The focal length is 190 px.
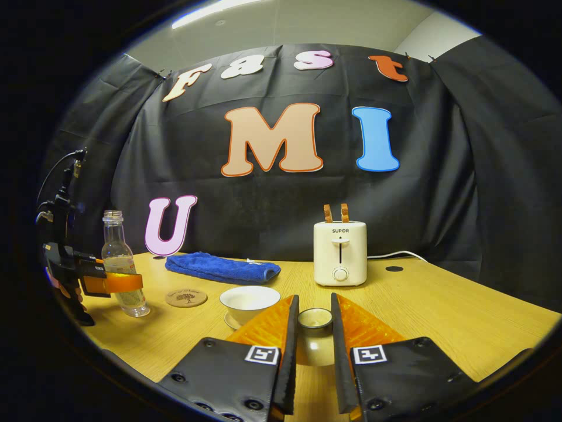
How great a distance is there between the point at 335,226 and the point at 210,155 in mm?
621

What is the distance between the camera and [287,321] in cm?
9.9

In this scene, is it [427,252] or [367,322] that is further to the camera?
[427,252]

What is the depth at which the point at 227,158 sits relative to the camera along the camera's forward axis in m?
0.725

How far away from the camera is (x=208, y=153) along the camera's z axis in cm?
74.1

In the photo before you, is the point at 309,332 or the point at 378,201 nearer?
the point at 309,332

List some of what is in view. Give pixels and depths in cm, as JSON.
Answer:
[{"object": "teacup lid", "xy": [315, 330], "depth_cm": 10.0}]

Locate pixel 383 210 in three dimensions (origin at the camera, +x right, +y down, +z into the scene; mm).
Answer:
(365, -3, 605)

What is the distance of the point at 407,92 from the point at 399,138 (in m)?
0.367

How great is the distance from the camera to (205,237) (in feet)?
2.522

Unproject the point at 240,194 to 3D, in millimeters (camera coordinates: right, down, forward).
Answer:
(-162, -74, 728)

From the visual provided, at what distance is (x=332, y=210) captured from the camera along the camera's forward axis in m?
0.675

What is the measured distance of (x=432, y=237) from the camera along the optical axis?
0.535m

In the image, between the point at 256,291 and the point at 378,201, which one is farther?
the point at 378,201

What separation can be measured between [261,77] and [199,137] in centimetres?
46.0

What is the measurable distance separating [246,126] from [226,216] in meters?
0.423

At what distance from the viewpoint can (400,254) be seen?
0.600 metres

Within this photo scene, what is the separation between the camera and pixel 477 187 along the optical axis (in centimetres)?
42.4
